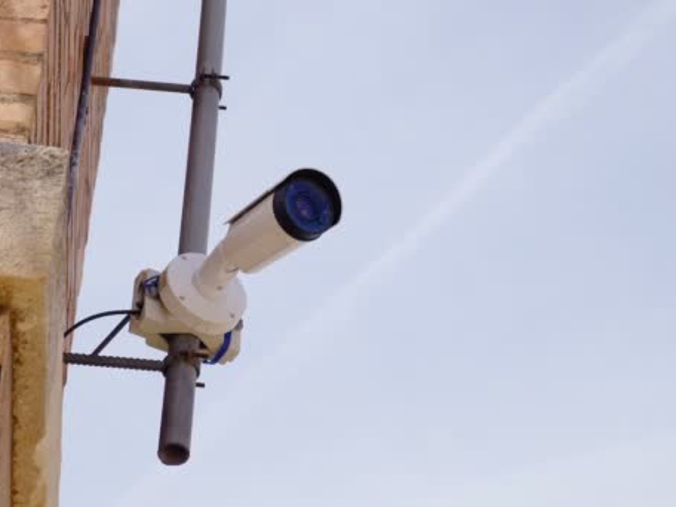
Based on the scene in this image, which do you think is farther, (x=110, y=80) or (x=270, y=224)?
(x=110, y=80)

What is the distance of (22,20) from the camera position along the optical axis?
1639 millimetres

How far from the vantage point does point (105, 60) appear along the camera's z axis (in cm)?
272

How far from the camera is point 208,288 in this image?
87.9 inches

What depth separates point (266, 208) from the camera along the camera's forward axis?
2012mm

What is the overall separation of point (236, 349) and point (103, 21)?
0.75m

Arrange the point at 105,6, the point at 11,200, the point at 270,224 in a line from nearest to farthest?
1. the point at 11,200
2. the point at 270,224
3. the point at 105,6

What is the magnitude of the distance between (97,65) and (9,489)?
1245 mm

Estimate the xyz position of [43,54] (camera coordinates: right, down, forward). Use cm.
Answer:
(-41, -27, 163)

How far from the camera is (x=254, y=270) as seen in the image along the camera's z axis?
83.3 inches

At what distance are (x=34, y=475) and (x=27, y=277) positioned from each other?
33cm

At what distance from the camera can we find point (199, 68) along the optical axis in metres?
2.79

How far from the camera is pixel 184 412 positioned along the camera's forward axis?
2.16m

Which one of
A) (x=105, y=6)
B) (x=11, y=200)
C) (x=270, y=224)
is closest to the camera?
(x=11, y=200)

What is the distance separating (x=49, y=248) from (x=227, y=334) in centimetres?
93

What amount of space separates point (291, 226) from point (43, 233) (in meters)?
0.63

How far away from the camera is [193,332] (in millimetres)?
2260

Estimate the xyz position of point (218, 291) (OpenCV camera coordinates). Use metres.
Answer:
(-0.23, 0.07, 2.24)

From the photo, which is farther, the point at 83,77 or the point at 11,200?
the point at 83,77

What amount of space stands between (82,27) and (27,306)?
907 mm

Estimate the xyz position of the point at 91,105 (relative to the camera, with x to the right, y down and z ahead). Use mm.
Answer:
(-518, -309, 2483)

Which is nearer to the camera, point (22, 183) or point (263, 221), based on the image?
point (22, 183)

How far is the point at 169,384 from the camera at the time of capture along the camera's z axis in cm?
221
